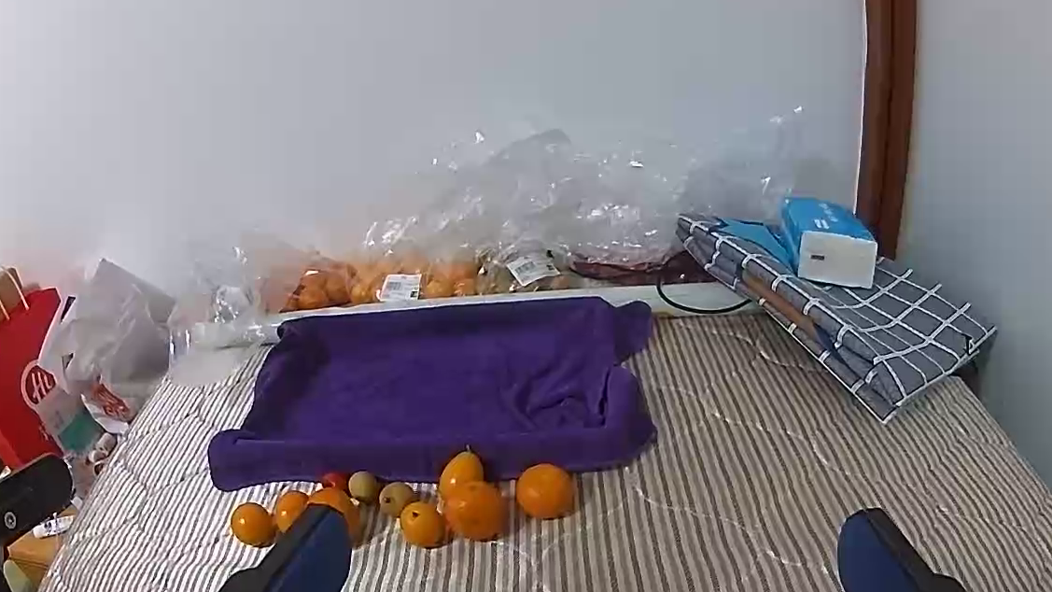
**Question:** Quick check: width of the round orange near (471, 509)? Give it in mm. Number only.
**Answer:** 42

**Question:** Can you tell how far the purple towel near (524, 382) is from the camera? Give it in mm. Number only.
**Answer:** 518

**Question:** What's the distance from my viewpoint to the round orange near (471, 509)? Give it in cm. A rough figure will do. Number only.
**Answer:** 37

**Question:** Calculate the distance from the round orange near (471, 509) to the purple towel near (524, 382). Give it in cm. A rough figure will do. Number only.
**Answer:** 17

